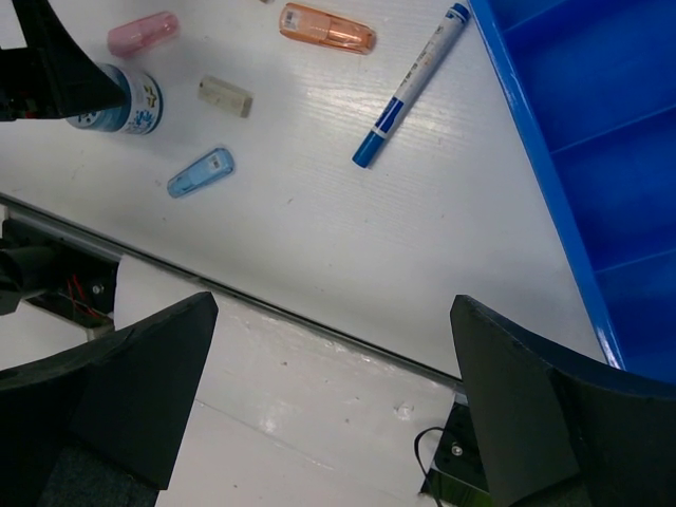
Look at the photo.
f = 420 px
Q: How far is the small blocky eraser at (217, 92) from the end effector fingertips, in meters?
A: ~0.322 m
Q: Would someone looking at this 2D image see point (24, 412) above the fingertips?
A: nope
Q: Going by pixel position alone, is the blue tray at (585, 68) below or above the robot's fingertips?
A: above
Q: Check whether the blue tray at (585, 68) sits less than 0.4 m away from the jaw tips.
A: yep
